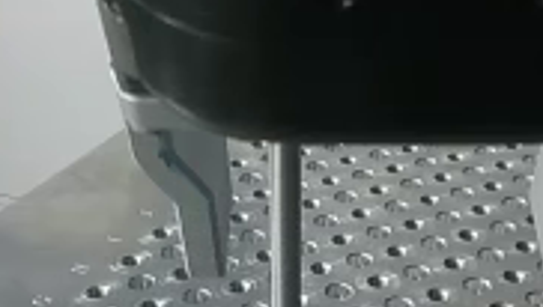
what depth is pixel 10,78 at
Tell me briefly.

Roughly 159.4 centimeters from the viewpoint.

How far apart are pixel 10,78 and pixel 126,192 in real space, point to point? Tell me briefly.

I get 131.1 centimeters.

Is pixel 7,171 nearer the camera than pixel 523,266, or is it the reverse? Tell me briefly.

Going with pixel 523,266.

Next, the distance between pixel 31,230 and pixel 7,171. Tell me briefly.

Estimated: 143.3 centimeters.

Can you tell how far pixel 213,302 is from the camera? Tell me briefly.

The depth is 28.3 centimeters.

Pixel 389,156 is how far from the camera? Tell me briefly.

37.5 centimeters, roughly.

Find the distance between pixel 126,192 and the camera. Tell me briefly.

About 35.0 centimeters.

